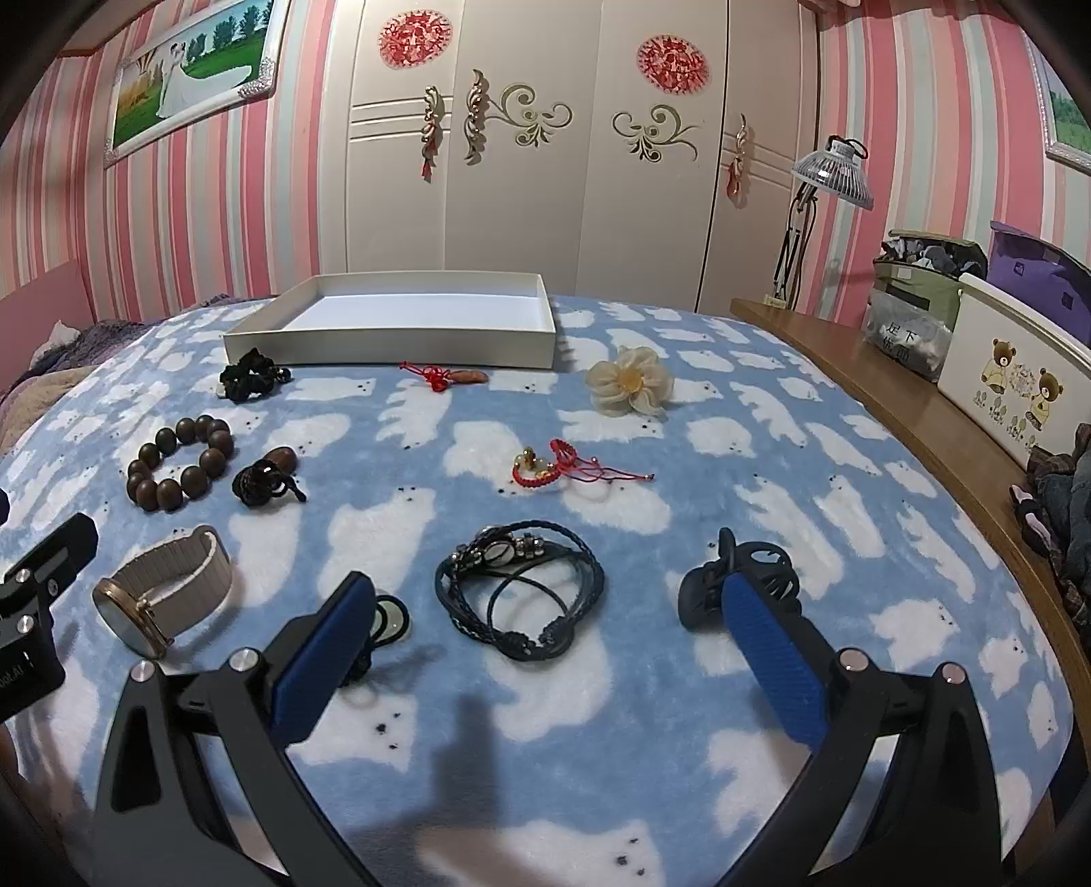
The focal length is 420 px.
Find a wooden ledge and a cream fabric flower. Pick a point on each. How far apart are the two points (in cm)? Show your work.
Wooden ledge: pixel (839, 358), depth ≈ 53.7 cm
Cream fabric flower: pixel (638, 383), depth ≈ 31.1 cm
Difference across the image ≈ 40.5 cm
Depth difference = 53.7 − 31.1 = 22.6 cm
Total distance = √(difference across the image² + depth difference²) = √(40.5² + 22.6²) = 46.4 cm
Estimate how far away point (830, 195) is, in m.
0.981
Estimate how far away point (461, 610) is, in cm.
15.6
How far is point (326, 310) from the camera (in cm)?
46.7
